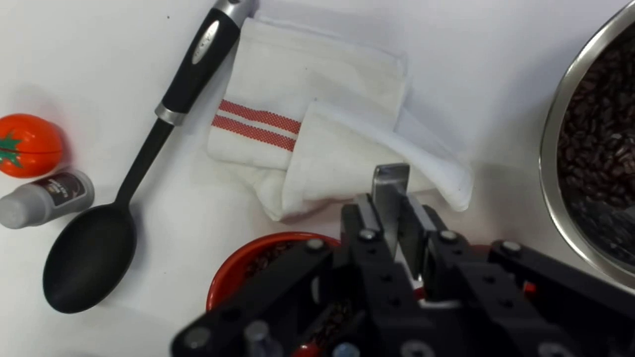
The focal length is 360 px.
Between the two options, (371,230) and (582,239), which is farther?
(582,239)

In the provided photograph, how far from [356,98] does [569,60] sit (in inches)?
6.57

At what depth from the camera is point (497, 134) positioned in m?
0.297

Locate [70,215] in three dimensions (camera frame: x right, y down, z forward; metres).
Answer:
(-0.249, 0.037, 0.367)

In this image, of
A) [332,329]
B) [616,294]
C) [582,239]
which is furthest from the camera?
[332,329]

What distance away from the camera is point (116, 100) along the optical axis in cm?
33.6

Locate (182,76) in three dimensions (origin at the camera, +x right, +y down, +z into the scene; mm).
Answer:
(-107, -81, 288)

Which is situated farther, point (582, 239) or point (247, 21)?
point (247, 21)

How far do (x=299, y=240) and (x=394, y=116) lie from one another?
119mm

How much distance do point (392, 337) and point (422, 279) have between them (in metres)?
0.061

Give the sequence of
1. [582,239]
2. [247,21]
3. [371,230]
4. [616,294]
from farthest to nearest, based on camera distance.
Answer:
[247,21] → [582,239] → [371,230] → [616,294]

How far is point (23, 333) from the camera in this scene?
0.409m

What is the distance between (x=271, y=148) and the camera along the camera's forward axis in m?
0.285

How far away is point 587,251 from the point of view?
0.235 metres

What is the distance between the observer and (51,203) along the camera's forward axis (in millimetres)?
308

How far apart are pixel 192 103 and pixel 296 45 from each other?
0.098 metres

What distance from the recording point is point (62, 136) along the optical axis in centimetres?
35.1

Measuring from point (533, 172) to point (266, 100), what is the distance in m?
0.226

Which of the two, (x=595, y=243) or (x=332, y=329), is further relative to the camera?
(x=332, y=329)

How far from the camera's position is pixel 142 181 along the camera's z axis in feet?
1.134

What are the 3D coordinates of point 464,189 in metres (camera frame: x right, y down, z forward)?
(0.106, 0.008, 0.263)

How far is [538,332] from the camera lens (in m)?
0.077

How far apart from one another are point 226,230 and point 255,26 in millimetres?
183
